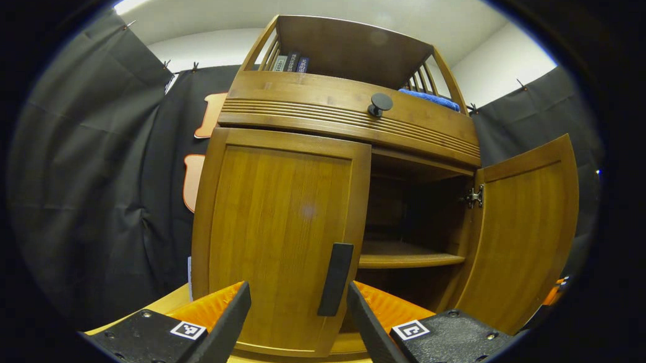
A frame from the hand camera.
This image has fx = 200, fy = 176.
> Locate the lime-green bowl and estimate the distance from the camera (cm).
I'd need a view that shows the lime-green bowl, and this one doesn't.
> What's the z-distance of point <214, 233> from the camera? (Unit: cm) Tell me briefly.
The image puts point <214, 233> at a depth of 25.7 cm.
> At which pixel can you see a round drawer knob, and how far away, in cm?
<379, 104>, 28.6 cm
> Please report the distance between the lens and point <137, 150>. (Unit: cm) Tell me briefly.
Point <137, 150> is at a depth of 61.5 cm.
> Where in the image do you see the shoe cabinet, and how far from the camera (in cm)?
<339, 116>, 30.8 cm
